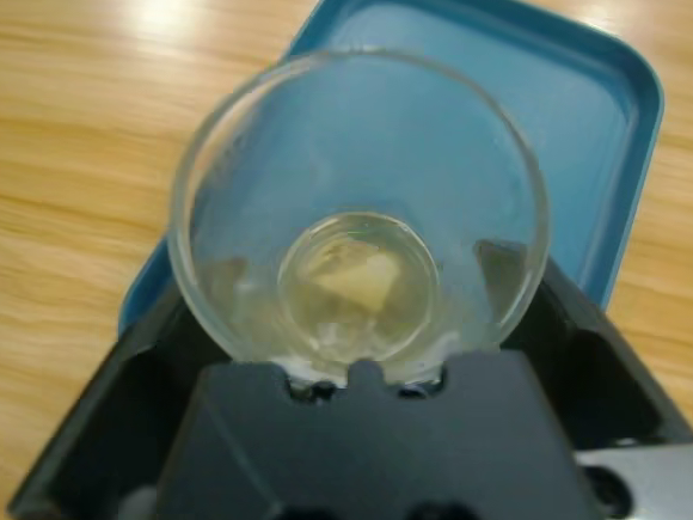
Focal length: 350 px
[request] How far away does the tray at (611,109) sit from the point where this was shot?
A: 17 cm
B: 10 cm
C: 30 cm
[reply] A
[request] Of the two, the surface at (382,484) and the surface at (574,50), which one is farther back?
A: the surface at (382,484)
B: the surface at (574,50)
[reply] B
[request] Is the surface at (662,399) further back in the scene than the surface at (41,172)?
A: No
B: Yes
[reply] A
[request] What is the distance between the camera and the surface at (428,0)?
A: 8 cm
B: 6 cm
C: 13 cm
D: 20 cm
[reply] D
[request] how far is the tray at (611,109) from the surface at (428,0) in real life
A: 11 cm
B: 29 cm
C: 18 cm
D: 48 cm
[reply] A
